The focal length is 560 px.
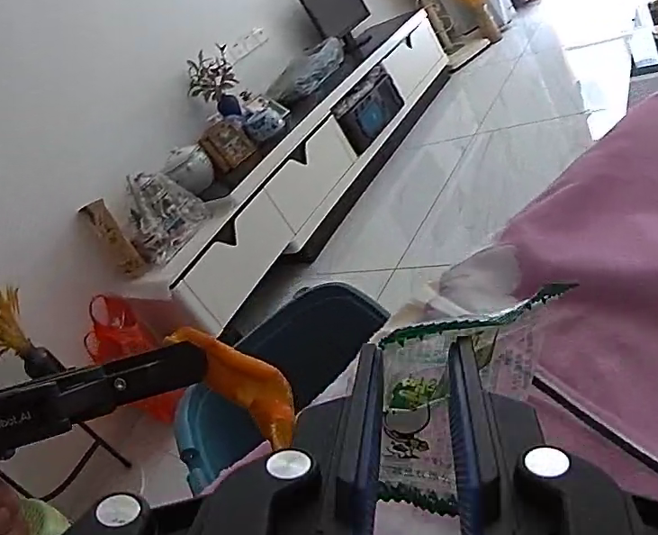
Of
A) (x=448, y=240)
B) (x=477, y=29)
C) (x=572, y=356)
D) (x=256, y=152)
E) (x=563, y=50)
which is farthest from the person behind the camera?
(x=477, y=29)

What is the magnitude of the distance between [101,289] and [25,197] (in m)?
0.375

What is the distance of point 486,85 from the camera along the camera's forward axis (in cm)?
232.8

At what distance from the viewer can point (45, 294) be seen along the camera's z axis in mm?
1535

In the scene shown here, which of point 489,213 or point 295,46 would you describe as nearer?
point 489,213

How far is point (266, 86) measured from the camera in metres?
2.209

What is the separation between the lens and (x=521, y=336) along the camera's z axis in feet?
0.766

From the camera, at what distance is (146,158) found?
5.939ft

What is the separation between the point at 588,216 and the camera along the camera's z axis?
10.22 inches

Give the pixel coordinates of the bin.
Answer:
(318, 322)

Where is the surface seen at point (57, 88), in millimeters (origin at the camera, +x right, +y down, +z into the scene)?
(-900, -549, 1576)

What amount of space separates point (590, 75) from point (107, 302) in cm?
191.7

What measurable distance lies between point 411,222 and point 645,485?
5.367 ft

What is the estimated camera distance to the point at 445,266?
1491 millimetres

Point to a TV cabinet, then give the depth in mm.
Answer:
[318,151], 1930 mm

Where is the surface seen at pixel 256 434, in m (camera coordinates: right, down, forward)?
(-0.064, 0.141, 0.455)

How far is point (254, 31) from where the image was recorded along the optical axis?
7.101 ft

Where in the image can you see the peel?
(255, 385)

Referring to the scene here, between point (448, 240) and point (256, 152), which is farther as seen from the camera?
point (256, 152)

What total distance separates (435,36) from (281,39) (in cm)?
83.4
